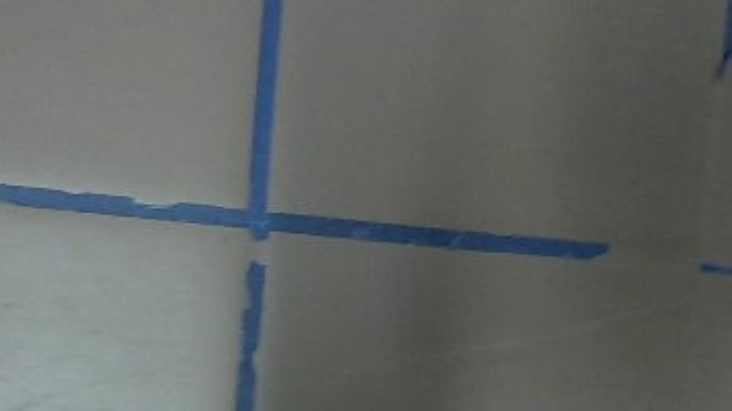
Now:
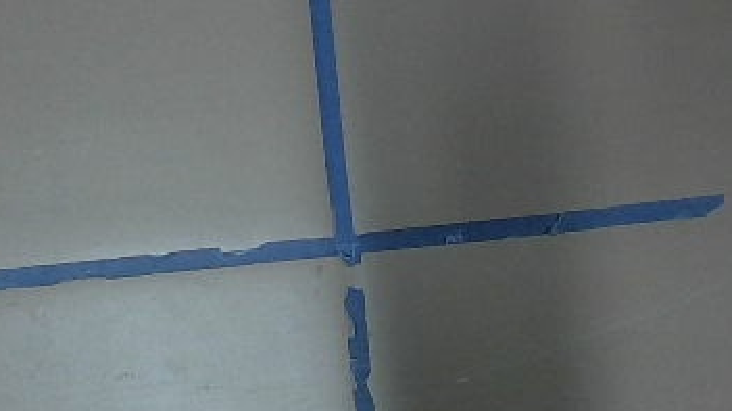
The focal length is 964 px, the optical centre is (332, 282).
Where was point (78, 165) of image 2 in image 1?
[12, 89]
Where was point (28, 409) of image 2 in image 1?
out of view
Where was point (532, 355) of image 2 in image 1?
[415, 358]
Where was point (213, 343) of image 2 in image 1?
[110, 289]
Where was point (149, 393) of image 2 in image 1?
[35, 327]
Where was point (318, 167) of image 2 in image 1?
[246, 139]
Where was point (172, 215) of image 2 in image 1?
[95, 157]
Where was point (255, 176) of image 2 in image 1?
[184, 135]
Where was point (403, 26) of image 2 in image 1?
[351, 24]
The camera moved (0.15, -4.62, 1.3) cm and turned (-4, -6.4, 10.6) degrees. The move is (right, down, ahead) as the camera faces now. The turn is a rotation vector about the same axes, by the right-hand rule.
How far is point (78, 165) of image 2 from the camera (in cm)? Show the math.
In image 1: (12, 89)
Lens distortion: small
Without the rotation = (12, 89) rotated by (4, 6.4, -10.6) degrees = (88, 77)
Parallax in y = 77 - 165 = -88 px
Pixels from centre = 77 - 282 = -205 px
Depth = (focal length * move down - pixels from centre * move ahead) / parallax = (964 * (-4.62) - (-205) * 1.3) / (-88) = (-4453.68 - (-266.5)) / (-88) = -4187.18 / (-88) = 47.6 cm
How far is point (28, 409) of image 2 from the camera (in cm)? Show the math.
In image 1: out of view, so can't triangulate
Depth ≈ 49.4 cm
